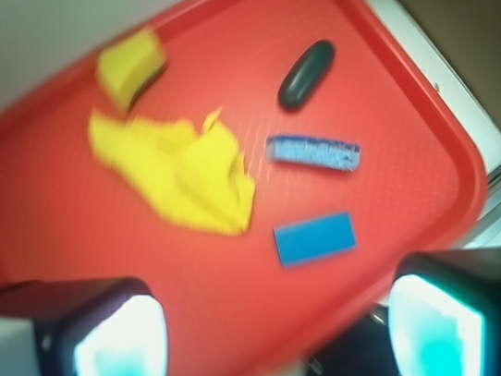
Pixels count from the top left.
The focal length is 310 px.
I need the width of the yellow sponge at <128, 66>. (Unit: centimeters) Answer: roughly 4.5 centimeters
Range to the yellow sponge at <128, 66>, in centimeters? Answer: roughly 25.1 centimeters
